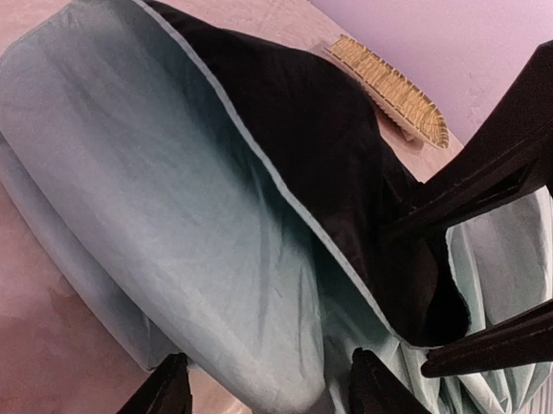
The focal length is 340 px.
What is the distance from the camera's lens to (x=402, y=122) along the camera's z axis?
0.39 meters

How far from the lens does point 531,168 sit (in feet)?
0.25

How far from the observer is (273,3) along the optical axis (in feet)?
1.60

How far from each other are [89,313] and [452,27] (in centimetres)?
72.8

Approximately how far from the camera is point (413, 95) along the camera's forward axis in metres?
0.48

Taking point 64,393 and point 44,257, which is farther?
point 44,257

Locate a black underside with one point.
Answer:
(322, 133)

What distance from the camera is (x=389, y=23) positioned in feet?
2.01

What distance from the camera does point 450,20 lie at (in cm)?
54.2

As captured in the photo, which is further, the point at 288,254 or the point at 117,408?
the point at 117,408

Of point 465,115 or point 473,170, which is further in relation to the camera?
point 465,115

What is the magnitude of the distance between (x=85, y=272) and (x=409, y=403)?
0.14 m

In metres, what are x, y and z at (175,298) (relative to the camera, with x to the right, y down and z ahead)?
(-0.021, 0.019, 0.066)

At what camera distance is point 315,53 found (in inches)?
17.23

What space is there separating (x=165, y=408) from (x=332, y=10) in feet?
2.57

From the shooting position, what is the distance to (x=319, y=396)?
0.240 ft

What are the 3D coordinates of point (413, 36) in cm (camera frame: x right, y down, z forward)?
(28.6, -35.0, 60.0)
